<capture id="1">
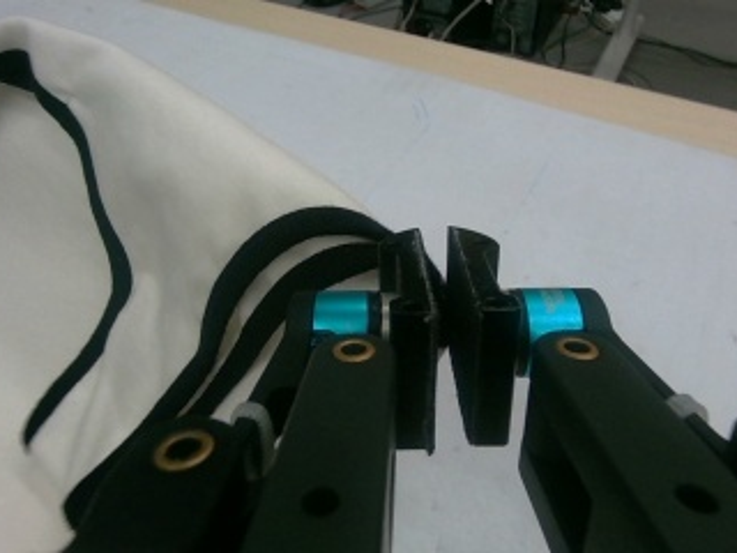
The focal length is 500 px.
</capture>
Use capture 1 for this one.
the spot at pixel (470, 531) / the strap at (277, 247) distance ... 0.11 m
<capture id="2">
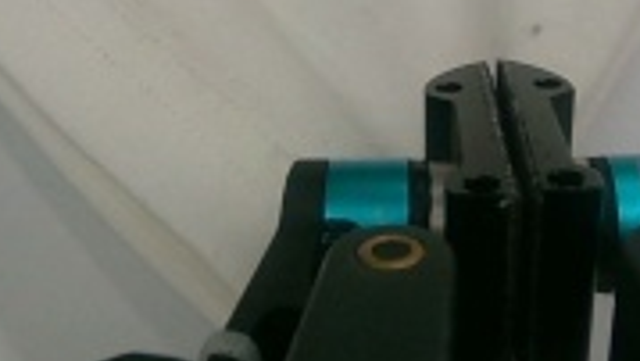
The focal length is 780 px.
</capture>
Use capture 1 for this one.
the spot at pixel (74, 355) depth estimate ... 0.21 m
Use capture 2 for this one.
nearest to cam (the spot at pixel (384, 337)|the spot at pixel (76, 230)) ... The spot at pixel (384, 337)
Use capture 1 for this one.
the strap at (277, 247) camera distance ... 0.18 m
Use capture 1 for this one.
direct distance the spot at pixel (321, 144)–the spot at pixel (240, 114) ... 0.06 m
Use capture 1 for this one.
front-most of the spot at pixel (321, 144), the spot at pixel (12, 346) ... The spot at pixel (12, 346)
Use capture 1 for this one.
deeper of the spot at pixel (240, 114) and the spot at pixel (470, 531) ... The spot at pixel (240, 114)
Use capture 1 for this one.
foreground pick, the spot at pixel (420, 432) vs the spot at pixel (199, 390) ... The spot at pixel (420, 432)
